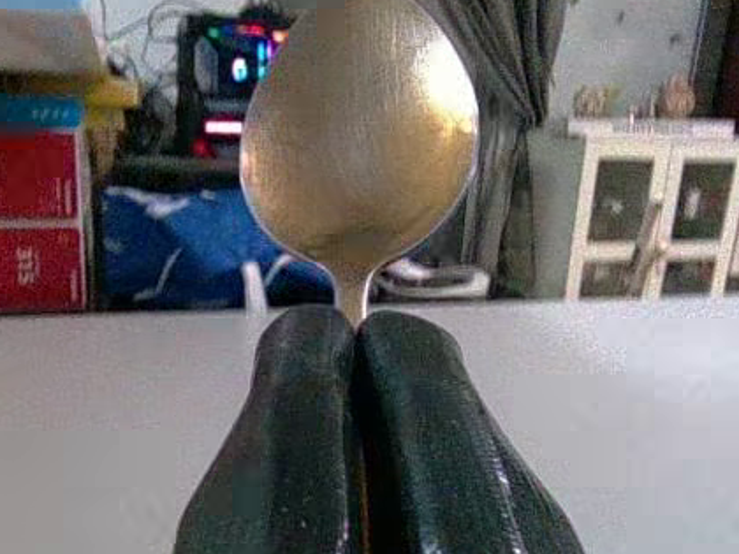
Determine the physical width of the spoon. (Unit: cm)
4.2 centimeters

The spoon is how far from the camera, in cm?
12.8 centimeters

